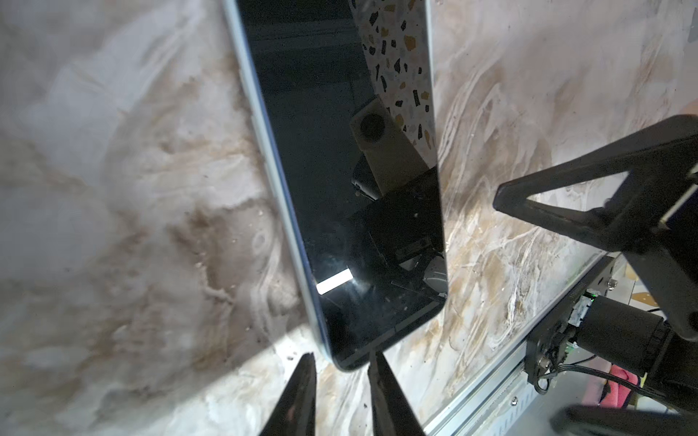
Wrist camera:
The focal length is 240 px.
1. Needed: the hand-frame displacement taking the fingertips to the phone.
Options: left: 1.3 centimetres, down: 10.4 centimetres, forward: 3.6 centimetres | left: 1.3 centimetres, up: 10.4 centimetres, forward: 3.6 centimetres
left: 1.3 centimetres, up: 10.4 centimetres, forward: 3.6 centimetres
